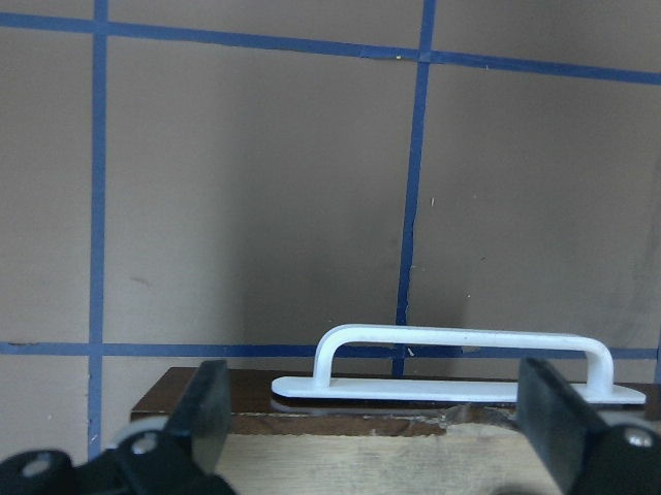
Measured at the fingertips, my distance to the handle at [386, 334] is 0.089 meters.
